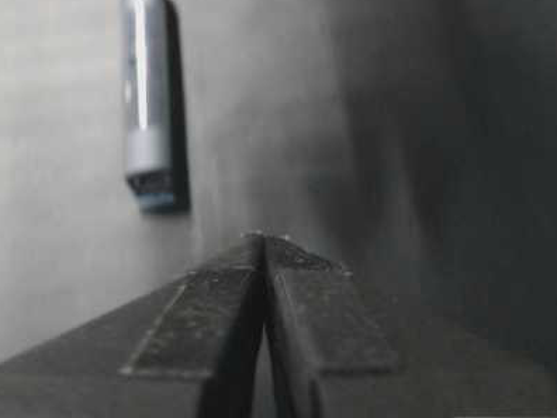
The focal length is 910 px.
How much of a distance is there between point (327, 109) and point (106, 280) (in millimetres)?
129

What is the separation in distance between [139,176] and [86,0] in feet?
0.40

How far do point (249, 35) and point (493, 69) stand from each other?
117 millimetres

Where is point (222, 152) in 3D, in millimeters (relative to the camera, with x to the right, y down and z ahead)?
(-25, -26, 416)

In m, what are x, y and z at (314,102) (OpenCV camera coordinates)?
(0.017, -0.050, 0.427)

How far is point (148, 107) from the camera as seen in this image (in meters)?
0.40

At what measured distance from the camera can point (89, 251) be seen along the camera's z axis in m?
0.39

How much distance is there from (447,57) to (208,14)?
4.70 inches

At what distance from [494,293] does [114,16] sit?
0.759 feet

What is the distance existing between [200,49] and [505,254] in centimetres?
17.6

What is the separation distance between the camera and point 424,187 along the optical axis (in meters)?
0.40

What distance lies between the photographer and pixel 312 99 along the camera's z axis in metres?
0.43

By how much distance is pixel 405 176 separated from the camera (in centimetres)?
40.3

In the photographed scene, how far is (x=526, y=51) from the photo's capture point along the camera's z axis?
1.429 ft

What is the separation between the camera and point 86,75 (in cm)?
44.2

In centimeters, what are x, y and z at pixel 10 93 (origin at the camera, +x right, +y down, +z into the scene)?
(-12.9, -5.6, 44.0)

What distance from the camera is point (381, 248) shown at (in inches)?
15.13

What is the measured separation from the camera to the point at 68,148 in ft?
1.39
